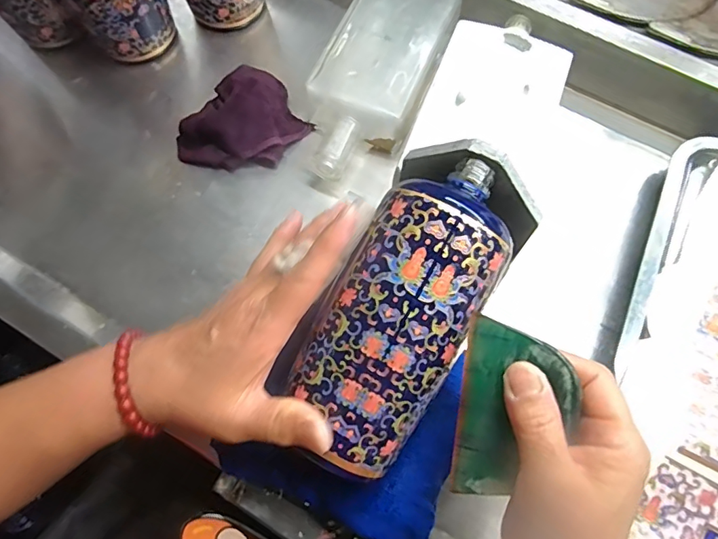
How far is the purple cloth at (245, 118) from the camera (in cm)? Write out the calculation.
Endpoints: (182, 161), (273, 75)
Physical span ≈ 10.8 cm
Apparent span = √((273 − 182)² + (161 − 75)²) = 125 px
Focal length ≈ 490 px
Depth = focal length × physical span ÷ apparent span = 490 × 10.8 ÷ 125 = 42.3 cm
